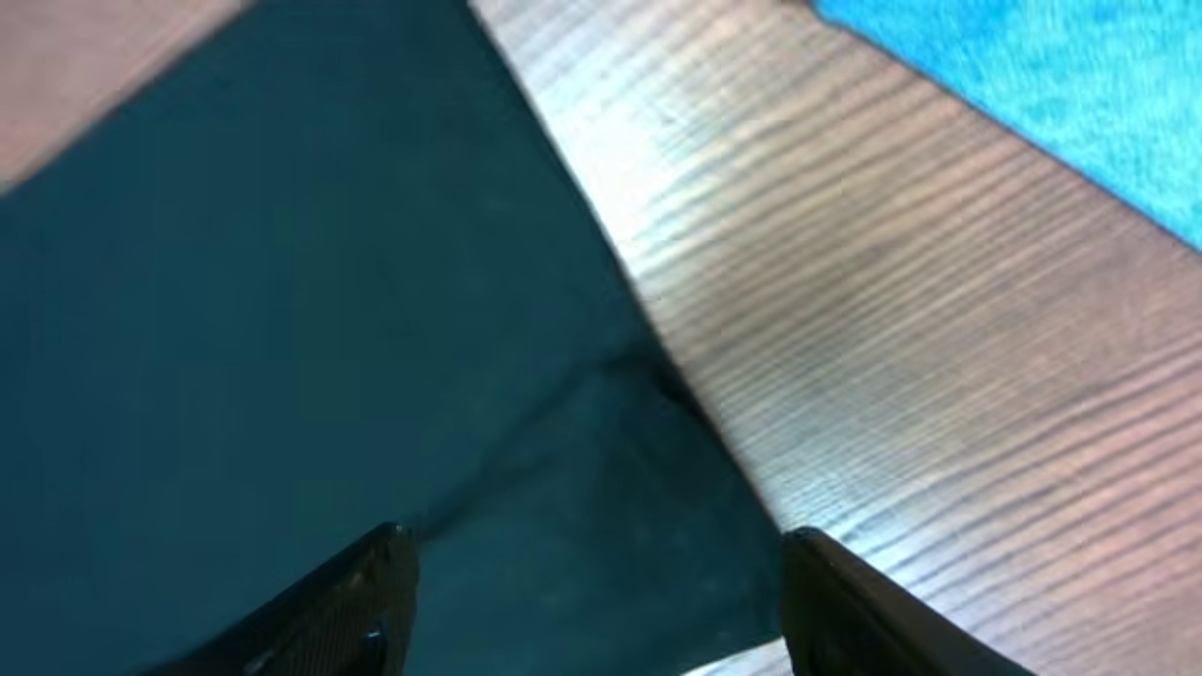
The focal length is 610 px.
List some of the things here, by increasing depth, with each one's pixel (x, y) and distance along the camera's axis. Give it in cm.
1. bright blue towel: [1110, 89], 21.4 cm
2. dark teal cloth: [329, 276], 26.6 cm

